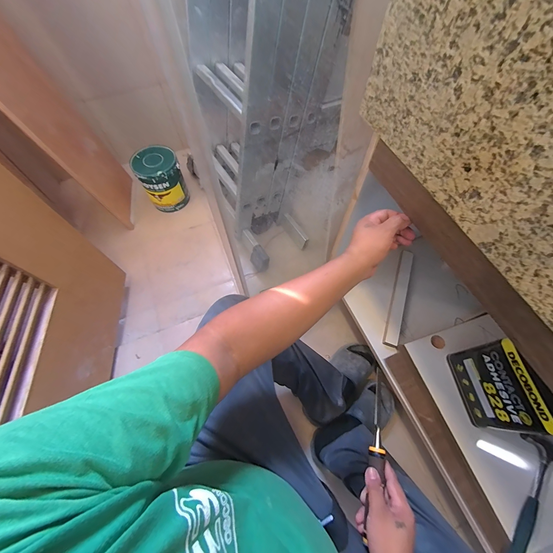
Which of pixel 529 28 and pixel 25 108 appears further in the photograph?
pixel 25 108

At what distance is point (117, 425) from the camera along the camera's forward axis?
0.664ft

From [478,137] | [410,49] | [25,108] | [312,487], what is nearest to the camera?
[478,137]

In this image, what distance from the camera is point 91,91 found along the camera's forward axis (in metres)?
1.092

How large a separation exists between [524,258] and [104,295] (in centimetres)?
102.3

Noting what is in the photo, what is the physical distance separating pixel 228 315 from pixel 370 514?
37.7 cm

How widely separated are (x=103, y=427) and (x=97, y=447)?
0.57 inches

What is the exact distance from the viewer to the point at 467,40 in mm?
236

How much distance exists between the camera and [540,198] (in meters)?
0.226

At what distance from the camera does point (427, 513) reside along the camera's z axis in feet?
1.716

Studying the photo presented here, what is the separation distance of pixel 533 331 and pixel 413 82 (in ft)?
1.063

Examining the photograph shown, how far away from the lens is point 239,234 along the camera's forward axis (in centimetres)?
100.8

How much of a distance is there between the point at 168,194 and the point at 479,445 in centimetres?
130.4

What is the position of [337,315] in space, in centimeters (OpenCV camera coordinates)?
(21.8, 14.0, 92.7)

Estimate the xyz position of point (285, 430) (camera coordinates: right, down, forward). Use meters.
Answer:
(0.017, 0.277, 0.468)

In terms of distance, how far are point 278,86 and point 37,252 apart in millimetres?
769

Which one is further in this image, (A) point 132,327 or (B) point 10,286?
(A) point 132,327

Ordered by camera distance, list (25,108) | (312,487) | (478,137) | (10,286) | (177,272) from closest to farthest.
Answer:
(478,137) < (312,487) < (10,286) < (25,108) < (177,272)

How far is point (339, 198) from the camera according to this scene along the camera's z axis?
61.4cm

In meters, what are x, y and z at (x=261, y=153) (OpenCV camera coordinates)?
(-0.046, -0.364, 0.768)

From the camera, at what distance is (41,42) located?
0.871 m

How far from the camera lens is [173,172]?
1053mm

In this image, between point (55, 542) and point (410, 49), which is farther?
point (410, 49)
